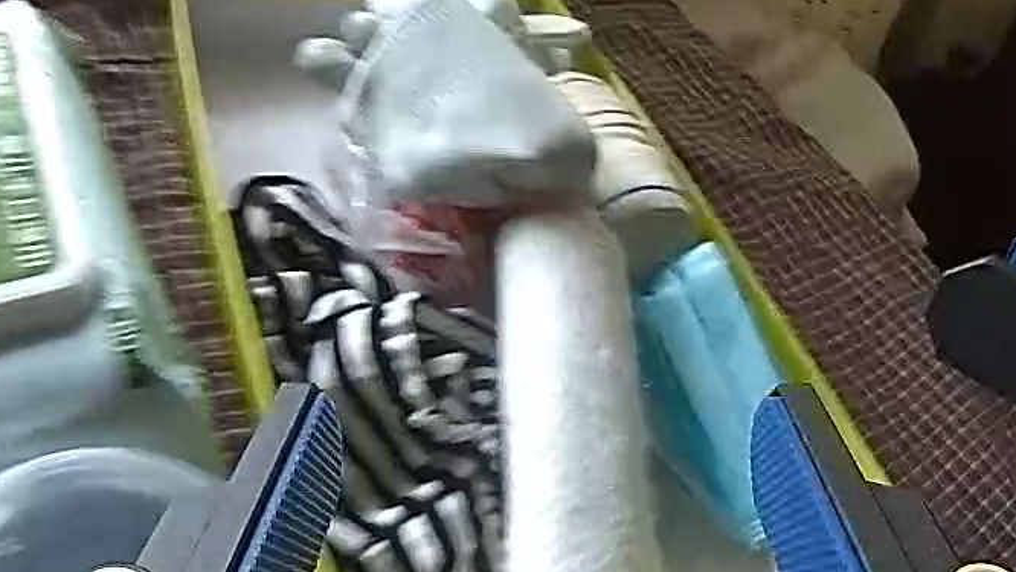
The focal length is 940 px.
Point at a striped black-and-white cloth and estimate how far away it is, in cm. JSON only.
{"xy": [403, 366], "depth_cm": 21.1}
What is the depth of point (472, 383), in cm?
22.9
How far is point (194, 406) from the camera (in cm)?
18.6
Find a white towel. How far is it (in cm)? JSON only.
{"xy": [581, 545], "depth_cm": 20.0}
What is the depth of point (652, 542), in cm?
20.9
